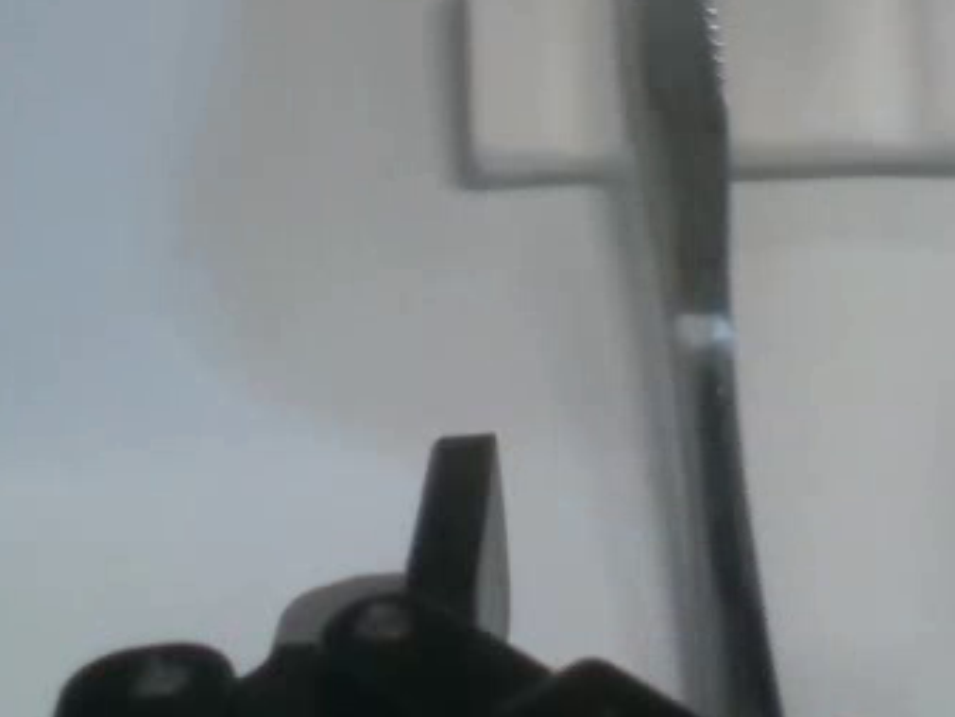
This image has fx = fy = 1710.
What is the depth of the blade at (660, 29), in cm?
32.1
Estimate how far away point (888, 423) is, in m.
0.314
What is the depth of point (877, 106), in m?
0.314
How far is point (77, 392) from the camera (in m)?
0.340
